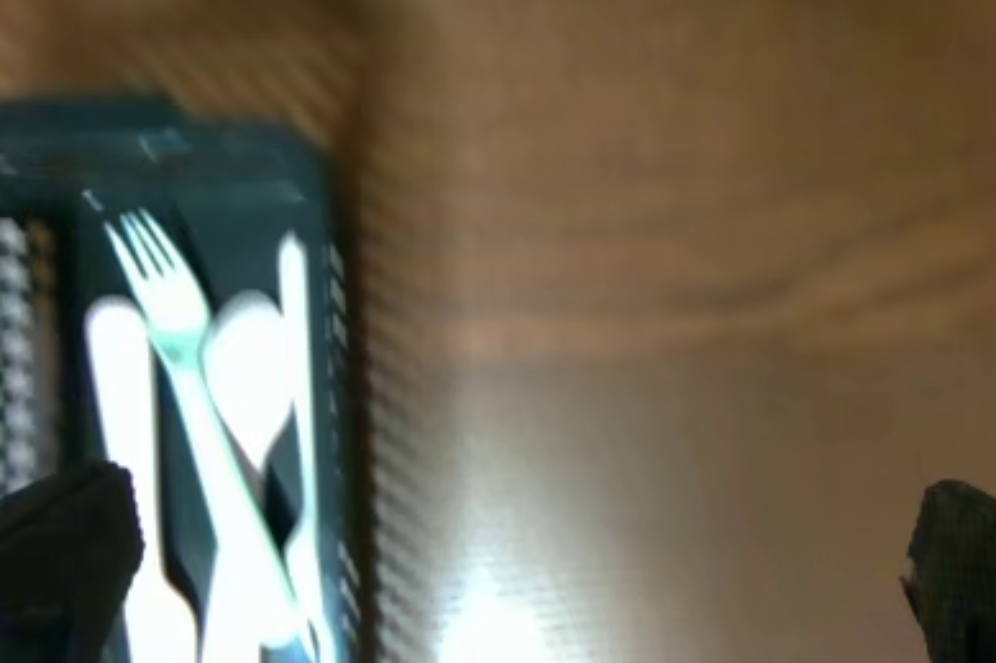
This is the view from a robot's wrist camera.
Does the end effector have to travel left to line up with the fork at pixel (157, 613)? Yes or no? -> yes
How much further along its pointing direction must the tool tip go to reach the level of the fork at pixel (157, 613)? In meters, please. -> 0.149m
